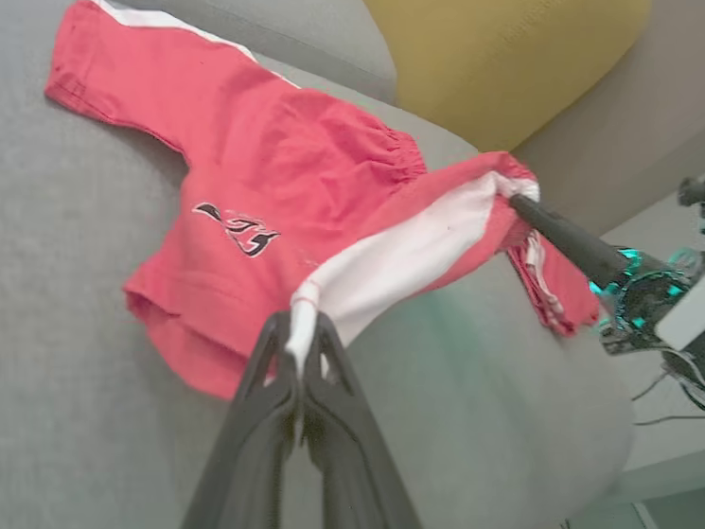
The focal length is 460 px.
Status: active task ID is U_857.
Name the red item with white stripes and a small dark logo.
A piece of clothing
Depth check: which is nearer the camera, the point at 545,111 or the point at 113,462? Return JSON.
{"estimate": "point at 113,462"}
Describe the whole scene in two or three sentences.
A red garment with white stripes and a dark logo lies on a grey upholstered surface, with a yellow cushion behind it. A dark two-fingered gripper in the foreground pinches the garment's white stripe. Another dark robotic arm with teal lights reaches in from the right and touches the garment as well.
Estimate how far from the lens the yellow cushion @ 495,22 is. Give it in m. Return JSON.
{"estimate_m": 0.760}
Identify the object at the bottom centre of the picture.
A dark two-fingered gripper
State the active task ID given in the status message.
U_857
